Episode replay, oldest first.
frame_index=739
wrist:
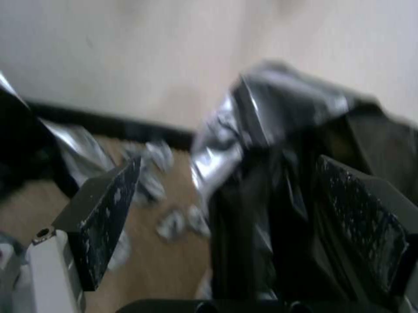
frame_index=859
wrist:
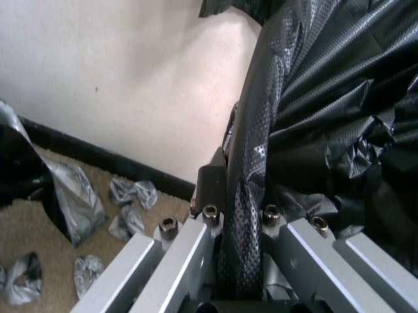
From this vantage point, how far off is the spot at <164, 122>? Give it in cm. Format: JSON {"estimate_cm": 42.2}
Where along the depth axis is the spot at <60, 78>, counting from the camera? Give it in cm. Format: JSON {"estimate_cm": 36.5}
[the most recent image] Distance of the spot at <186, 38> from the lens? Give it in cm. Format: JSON {"estimate_cm": 32.4}
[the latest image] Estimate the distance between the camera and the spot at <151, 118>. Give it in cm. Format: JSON {"estimate_cm": 41.6}
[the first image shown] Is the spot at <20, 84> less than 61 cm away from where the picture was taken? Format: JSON {"estimate": true}
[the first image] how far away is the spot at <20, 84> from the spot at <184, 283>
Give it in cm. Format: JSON {"estimate_cm": 39.3}
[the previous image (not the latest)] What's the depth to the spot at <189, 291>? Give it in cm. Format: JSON {"estimate_cm": 38.1}
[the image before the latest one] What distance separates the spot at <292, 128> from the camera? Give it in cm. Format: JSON {"estimate_cm": 18.5}
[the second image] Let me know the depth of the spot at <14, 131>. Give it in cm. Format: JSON {"estimate_cm": 27.4}
